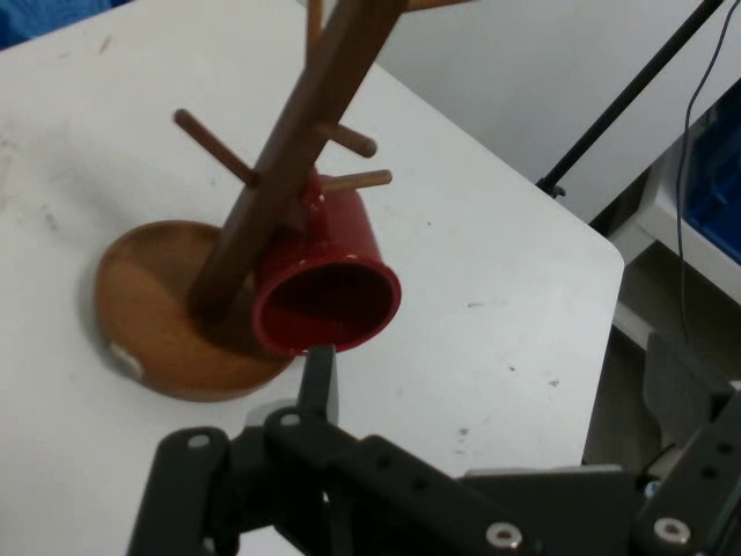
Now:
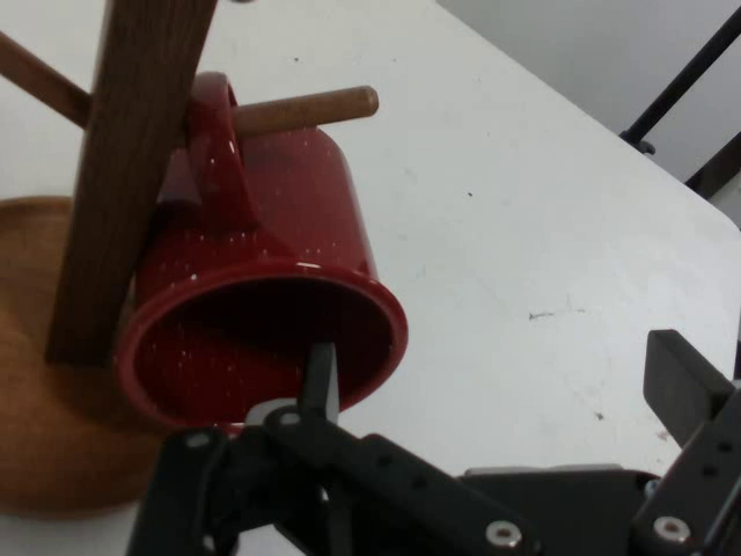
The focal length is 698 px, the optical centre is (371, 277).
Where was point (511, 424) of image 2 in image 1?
[455, 370]
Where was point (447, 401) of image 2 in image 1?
[416, 354]
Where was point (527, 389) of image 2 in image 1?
[466, 350]
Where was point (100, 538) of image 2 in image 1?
[226, 410]
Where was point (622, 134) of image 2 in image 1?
[539, 183]
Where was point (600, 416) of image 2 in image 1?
[512, 369]
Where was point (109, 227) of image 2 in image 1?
[251, 237]
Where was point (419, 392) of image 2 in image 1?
[399, 347]
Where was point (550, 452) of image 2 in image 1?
[480, 387]
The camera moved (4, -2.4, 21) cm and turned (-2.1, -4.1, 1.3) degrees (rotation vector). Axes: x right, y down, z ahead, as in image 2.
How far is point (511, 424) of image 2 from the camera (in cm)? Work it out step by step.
In image 1: (455, 370)
Lens distortion: small
Without the rotation = (455, 370) rotated by (2.1, 4.1, -1.3) degrees = (508, 342)
Parallax in y = 342 - 424 = -82 px
Pixels from centre = 342 - 277 = 65 px
Depth = (focal length * move down - pixels from centre * move ahead) / parallax = (698 * (-2.4) - 65 * 21) / (-82) = (-1675.2 - 1365) / (-82) = -3040.2 / (-82) = 37.1 cm
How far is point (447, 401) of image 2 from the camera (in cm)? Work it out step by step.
In image 1: (416, 354)
Lens distortion: small
Without the rotation = (416, 354) rotated by (2.1, 4.1, -1.3) degrees = (468, 327)
Parallax in y = 327 - 401 = -74 px
Pixels from centre = 327 - 277 = 50 px
Depth = (focal length * move down - pixels from centre * move ahead) / parallax = (698 * (-2.4) - 50 * 21) / (-74) = (-1675.2 - 1050) / (-74) = -2725.2 / (-74) = 36.8 cm
